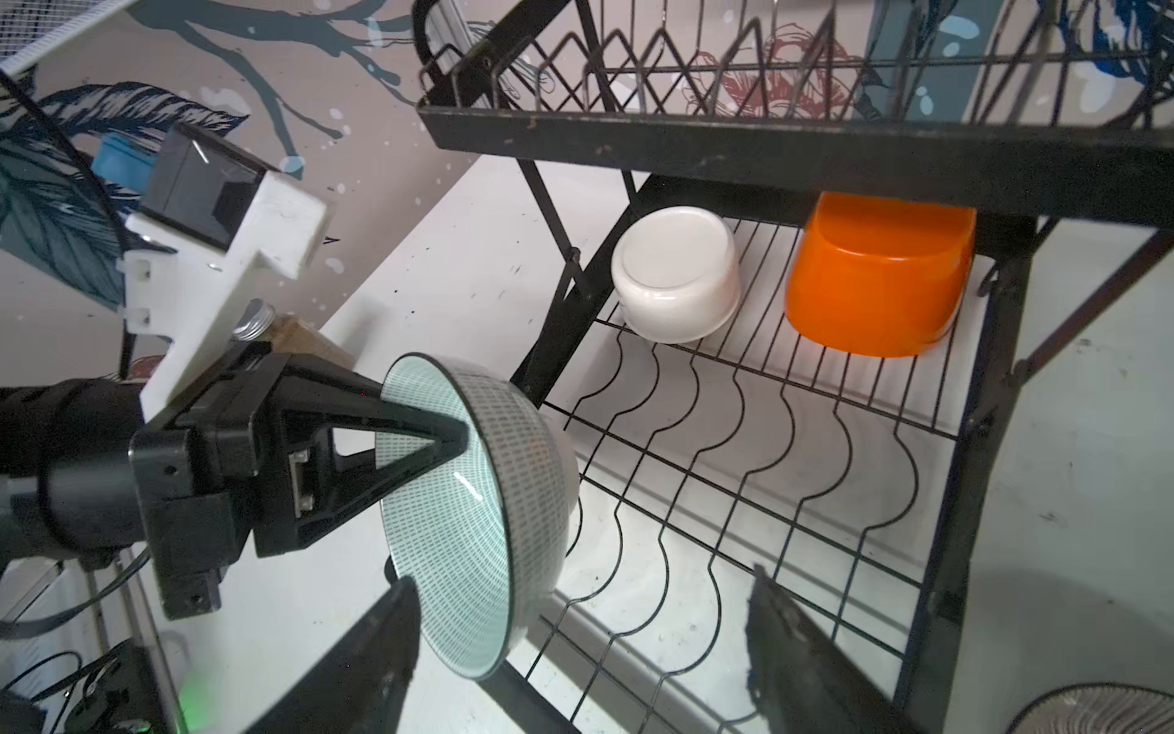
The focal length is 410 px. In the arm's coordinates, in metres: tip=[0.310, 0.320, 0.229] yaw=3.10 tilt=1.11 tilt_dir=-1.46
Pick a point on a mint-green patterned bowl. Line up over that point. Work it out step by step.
Mint-green patterned bowl: at (474, 523)
Going straight down, the gripper lands at: (674, 644)
Error right in the image ≈ -0.083 m
Error up in the image ≈ 0.046 m
Image right, in the arm's axes = (cos(yaw), sin(yaw)) = (cos(3.10), sin(3.10)) = (-0.999, 0.042)
Image up, in the arm's axes = (-sin(yaw), cos(yaw)) = (-0.042, -0.999)
Move = error right × image right + error up × image up = -0.083 × (-0.999, 0.042) + 0.046 × (-0.042, -0.999) = (0.081, -0.049) m
Goal = tip + move = (0.310, 0.320) + (0.081, -0.049) = (0.391, 0.271) m
Distance to move = √(0.081² + (-0.049)²) = 0.095 m
Lined up before the move (within 0.02 m)? 0.095 ≥ 0.02, so no
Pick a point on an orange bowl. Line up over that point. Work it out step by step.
Orange bowl: at (882, 263)
Going straight down, the gripper lands at: (674, 644)
Error right in the image ≈ 0.155 m
Error up in the image ≈ 0.173 m
Image right, in the arm's axes = (cos(yaw), sin(yaw)) = (cos(3.10), sin(3.10)) = (-0.999, 0.042)
Image up, in the arm's axes = (-sin(yaw), cos(yaw)) = (-0.042, -0.999)
Move = error right × image right + error up × image up = 0.155 × (-0.999, 0.042) + 0.173 × (-0.042, -0.999) = (-0.162, -0.166) m
Goal = tip + move = (0.310, 0.320) + (-0.162, -0.166) = (0.148, 0.154) m
Distance to move = √((-0.162)² + (-0.166)²) = 0.232 m
Lined up before the move (within 0.02 m)? 0.232 ≥ 0.02, so no
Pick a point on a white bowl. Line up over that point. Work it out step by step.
White bowl: at (674, 258)
Going straight down, the gripper lands at: (674, 644)
Error right in the image ≈ 0.038 m
Error up in the image ≈ 0.241 m
Image right, in the arm's axes = (cos(yaw), sin(yaw)) = (cos(3.10), sin(3.10)) = (-0.999, 0.042)
Image up, in the arm's axes = (-sin(yaw), cos(yaw)) = (-0.042, -0.999)
Move = error right × image right + error up × image up = 0.038 × (-0.999, 0.042) + 0.241 × (-0.042, -0.999) = (-0.048, -0.239) m
Goal = tip + move = (0.310, 0.320) + (-0.048, -0.239) = (0.262, 0.081) m
Distance to move = √((-0.048)² + (-0.239)²) = 0.244 m
Lined up before the move (within 0.02 m)? 0.244 ≥ 0.02, so no
